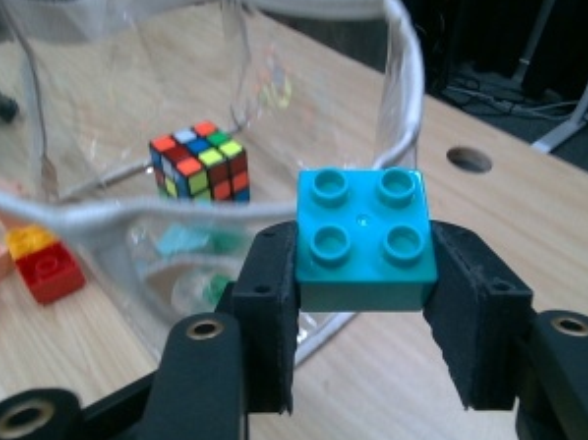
Prompt: Depth reading at the turquoise brick at pixel 364,242?
Response: Roughly 9 centimeters

Prompt: Which is at a greater distance from the camera, pixel 494,370 or pixel 476,211?
Response: Pixel 476,211

Prompt: Which of these two is further from the camera: pixel 451,32, pixel 433,303?
Response: Pixel 451,32

